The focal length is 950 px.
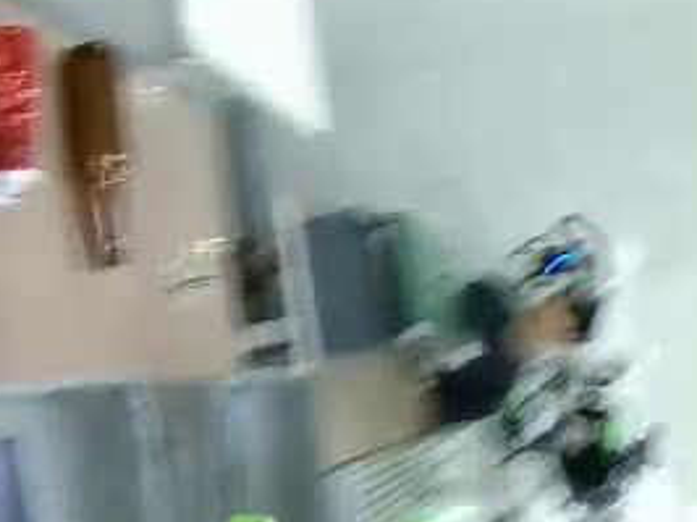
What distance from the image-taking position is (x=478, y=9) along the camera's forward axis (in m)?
2.94

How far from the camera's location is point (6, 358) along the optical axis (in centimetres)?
67.3

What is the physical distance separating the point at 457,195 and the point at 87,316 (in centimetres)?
260.7

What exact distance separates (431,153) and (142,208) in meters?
2.48

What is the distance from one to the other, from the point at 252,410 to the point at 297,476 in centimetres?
10.8

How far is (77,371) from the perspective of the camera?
767 mm

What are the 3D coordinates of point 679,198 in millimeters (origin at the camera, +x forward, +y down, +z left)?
(3125, -225, -1133)

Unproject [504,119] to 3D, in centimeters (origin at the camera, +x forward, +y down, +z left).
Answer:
(329.1, -50.2, -54.1)

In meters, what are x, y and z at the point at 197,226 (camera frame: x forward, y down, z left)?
(1.069, -0.039, 0.171)

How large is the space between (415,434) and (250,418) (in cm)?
170.2

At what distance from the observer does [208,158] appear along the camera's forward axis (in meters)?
1.13

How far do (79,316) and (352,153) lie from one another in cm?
267.4

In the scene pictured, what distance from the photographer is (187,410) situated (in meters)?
0.80

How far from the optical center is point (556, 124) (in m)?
3.25

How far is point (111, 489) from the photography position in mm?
658

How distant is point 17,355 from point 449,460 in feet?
6.99

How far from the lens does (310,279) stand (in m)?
2.19

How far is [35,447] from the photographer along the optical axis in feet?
2.16
